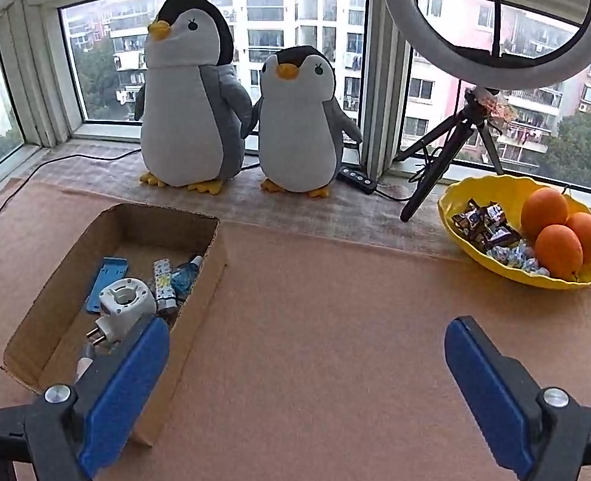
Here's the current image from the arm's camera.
Of the spot at [335, 451] and the spot at [356, 150], which is a longer way from the camera?
[A] the spot at [335, 451]
[B] the spot at [356, 150]
[B] the spot at [356, 150]
From the camera, how far is the spot at [394, 450]?
[A] 5.9 centimeters
[B] 28.4 centimeters
[C] 2.7 centimeters
[D] 12.9 centimeters
[B] 28.4 centimeters
Can you tell how far the spot at [42, 335] is from the camera?
[A] 33.0 centimeters
[B] 15.4 centimeters
[A] 33.0 centimeters
Ranking the spot at [492, 78] and the spot at [23, 40] by distance from the camera, which comes out farther?
[A] the spot at [492, 78]
[B] the spot at [23, 40]
[B] the spot at [23, 40]
What's the camera's distance to the spot at [503, 315]?
[A] 68.3 centimeters
[B] 38.3 centimeters
[B] 38.3 centimeters
